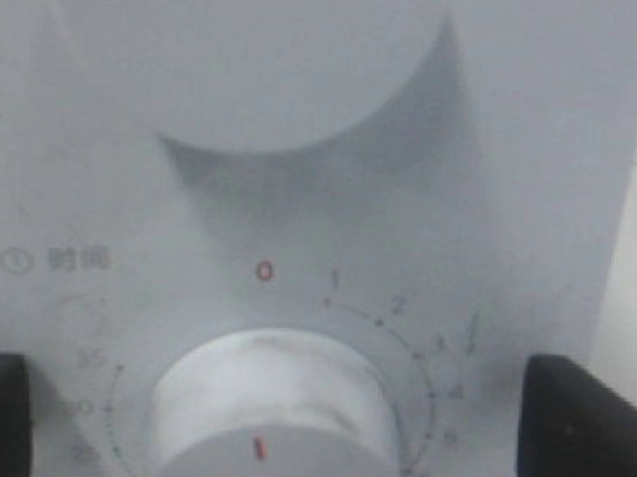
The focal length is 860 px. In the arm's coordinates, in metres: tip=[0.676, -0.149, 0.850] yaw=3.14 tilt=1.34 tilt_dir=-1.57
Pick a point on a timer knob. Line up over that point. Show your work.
Timer knob: at (275, 450)
Going straight down, the gripper lands at: (277, 412)
Gap right in the image ≈ -0.001 m
Gap up in the image ≈ -0.009 m
Image right, in the arm's axes = (cos(yaw), sin(yaw)) = (cos(3.14), sin(3.14)) = (-1.000, 0.002)
Image up, in the arm's axes = (-sin(yaw), cos(yaw)) = (-0.002, -1.000)
Move = gap right * image right + gap up * image up = -0.001 * (-1.000, 0.002) + (-0.009) * (-0.002, -1.000) = (0.001, 0.009) m
New position = tip + move = (0.676, -0.149) + (0.001, 0.009) = (0.677, -0.140) m
Distance to move = sqrt(0.001^2 + 0.009^2) = 0.009 m
Lined up before the move (within 0.02 m)? 0.009 < 0.02, so yes
